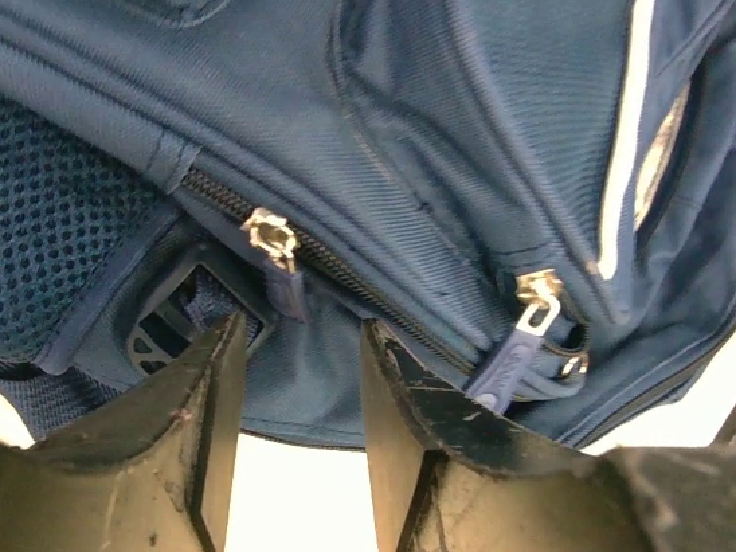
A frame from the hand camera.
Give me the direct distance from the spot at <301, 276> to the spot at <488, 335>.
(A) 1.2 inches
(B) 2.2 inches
(B)
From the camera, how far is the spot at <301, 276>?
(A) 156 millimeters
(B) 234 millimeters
(A)
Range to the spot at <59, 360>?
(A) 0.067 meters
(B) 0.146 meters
(B)
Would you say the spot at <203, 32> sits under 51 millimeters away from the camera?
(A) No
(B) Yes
(A)
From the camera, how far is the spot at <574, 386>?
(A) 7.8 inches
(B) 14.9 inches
(A)
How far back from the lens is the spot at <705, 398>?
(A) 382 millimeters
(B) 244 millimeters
(A)
